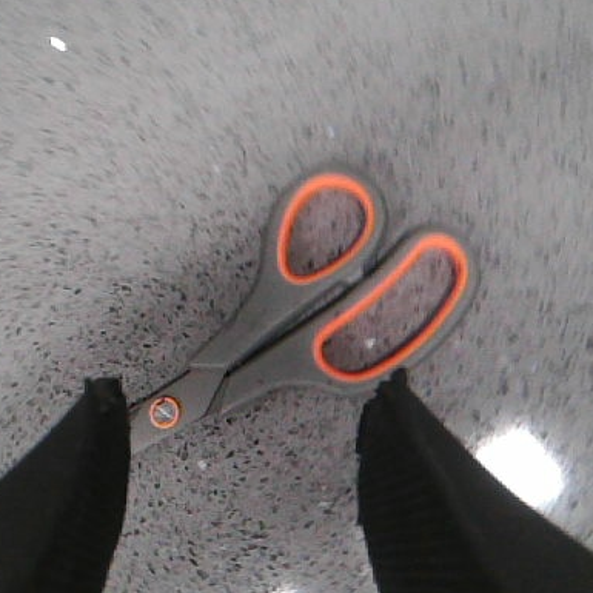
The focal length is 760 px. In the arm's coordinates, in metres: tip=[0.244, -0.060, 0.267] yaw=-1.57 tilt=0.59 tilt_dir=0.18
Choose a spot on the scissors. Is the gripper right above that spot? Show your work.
Scissors: pixel (267, 350)
Where the gripper would land: (284, 411)
Gap right in the image ≈ -0.006 m
Gap up in the image ≈ 0.020 m
Image right, in the arm's axes = (cos(yaw), sin(yaw)) = (cos(-1.57), sin(-1.57)) = (0.001, -1.000)
Image up, in the arm's axes = (-sin(yaw), cos(yaw)) = (1.000, 0.001)
Move = gap right × image right + gap up × image up = -0.006 × (0.001, -1.000) + 0.020 × (1.000, 0.001) = (0.020, 0.006) m
Target = tip + move = (0.244, -0.060) + (0.020, 0.006) = (0.264, -0.054) m
Length of the move = √(0.020² + 0.006²) = 0.021 m
Lined up (within 0.02 m)? 0.021 ≥ 0.02, so no
